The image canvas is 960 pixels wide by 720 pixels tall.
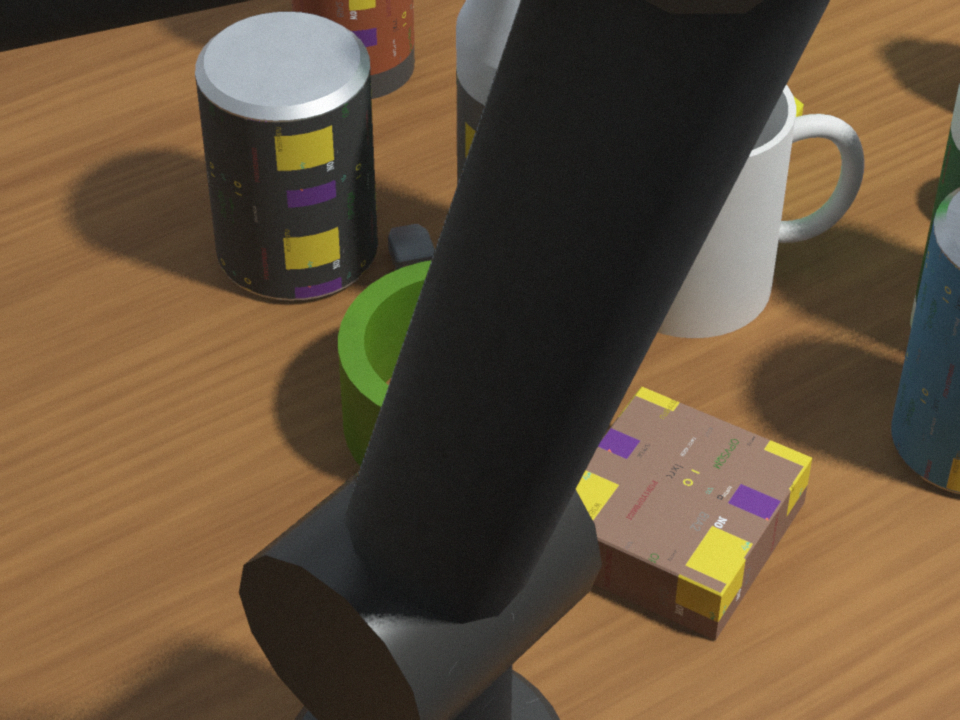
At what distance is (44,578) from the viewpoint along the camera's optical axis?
816mm

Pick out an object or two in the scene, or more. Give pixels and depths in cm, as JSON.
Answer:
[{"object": "plug", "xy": [410, 245], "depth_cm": 94.0}, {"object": "box", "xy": [688, 509], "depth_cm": 80.4}]

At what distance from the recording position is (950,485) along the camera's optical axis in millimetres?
841

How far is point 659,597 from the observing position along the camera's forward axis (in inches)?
31.33

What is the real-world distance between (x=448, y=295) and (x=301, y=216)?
0.400 m

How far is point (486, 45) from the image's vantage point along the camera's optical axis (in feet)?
2.657

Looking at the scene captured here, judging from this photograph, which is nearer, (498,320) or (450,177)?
(498,320)

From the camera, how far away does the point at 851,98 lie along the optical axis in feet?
3.388

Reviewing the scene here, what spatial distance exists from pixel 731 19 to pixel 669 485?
43.5 cm

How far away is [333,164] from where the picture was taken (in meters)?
0.876

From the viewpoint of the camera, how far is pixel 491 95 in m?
0.455

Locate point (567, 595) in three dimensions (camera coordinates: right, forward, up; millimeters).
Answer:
(27, 641, -73)

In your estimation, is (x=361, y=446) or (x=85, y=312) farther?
(x=85, y=312)

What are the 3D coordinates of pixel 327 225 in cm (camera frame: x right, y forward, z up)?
(-6.6, 89.7, 5.8)

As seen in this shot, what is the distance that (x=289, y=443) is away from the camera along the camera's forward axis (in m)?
0.867

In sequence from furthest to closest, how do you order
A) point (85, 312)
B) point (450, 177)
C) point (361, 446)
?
point (450, 177)
point (85, 312)
point (361, 446)

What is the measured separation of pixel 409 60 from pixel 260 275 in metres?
0.176

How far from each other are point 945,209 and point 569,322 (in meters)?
0.351
